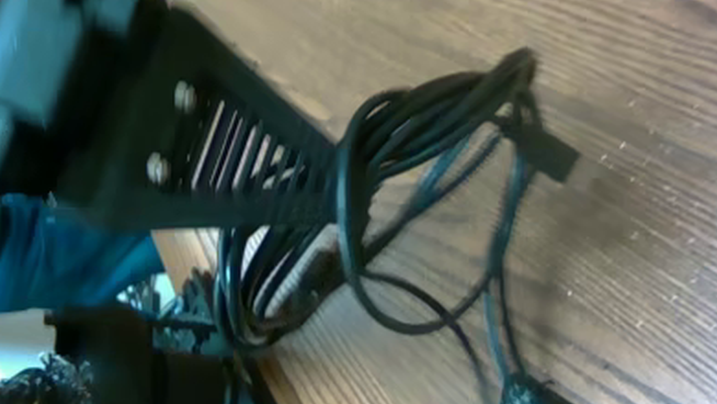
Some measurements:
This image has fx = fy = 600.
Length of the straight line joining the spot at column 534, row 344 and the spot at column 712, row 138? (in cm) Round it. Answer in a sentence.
Measured in 3D, the distance from the spot at column 534, row 344 to the spot at column 712, row 138 is 13 centimeters.
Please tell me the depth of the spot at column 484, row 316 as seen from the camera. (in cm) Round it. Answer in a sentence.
From the lens, the spot at column 484, row 316 is about 35 centimeters away.
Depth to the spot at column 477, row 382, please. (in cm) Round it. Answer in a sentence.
In camera coordinates, the spot at column 477, row 382 has a depth of 34 centimeters.
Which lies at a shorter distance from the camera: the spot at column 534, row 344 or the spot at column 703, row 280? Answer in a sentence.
Between the spot at column 534, row 344 and the spot at column 703, row 280, the one that comes first in depth is the spot at column 703, row 280.
